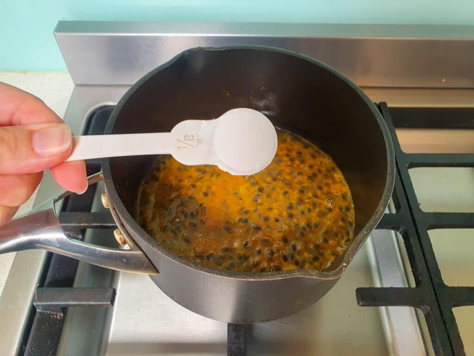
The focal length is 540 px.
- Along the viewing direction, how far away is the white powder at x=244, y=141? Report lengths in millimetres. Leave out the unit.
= 235
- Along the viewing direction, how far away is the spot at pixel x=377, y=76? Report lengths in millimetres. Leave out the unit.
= 321
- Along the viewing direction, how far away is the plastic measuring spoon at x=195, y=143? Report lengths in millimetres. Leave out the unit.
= 232
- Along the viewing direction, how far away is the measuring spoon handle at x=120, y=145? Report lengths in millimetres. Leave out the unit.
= 220
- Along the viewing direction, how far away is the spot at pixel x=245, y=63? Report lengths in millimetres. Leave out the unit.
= 287
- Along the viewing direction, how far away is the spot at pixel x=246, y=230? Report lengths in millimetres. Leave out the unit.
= 279
